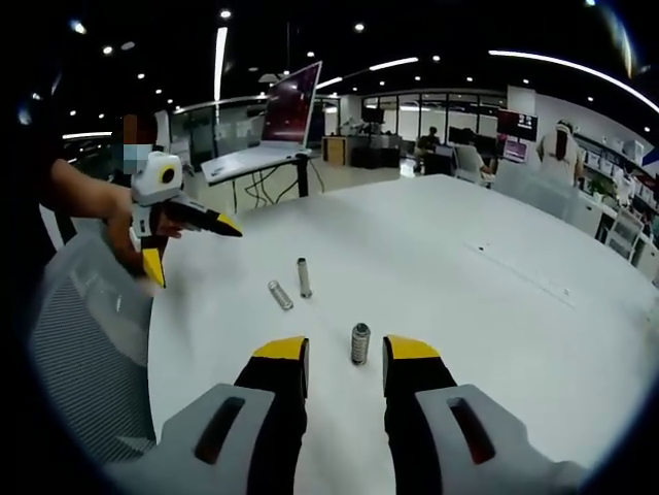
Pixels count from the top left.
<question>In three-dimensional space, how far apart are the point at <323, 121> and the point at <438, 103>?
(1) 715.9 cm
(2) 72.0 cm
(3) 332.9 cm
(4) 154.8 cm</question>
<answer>3</answer>
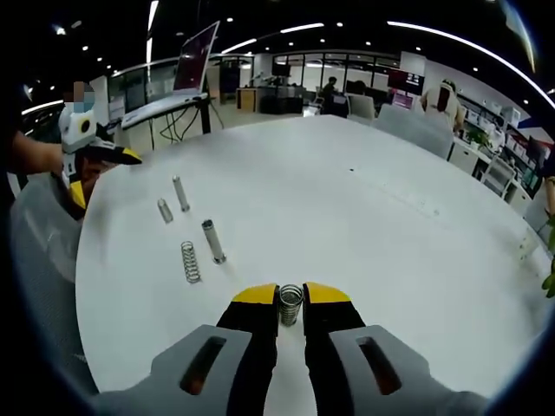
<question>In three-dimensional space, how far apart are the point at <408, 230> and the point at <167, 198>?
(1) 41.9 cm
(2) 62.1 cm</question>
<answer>1</answer>
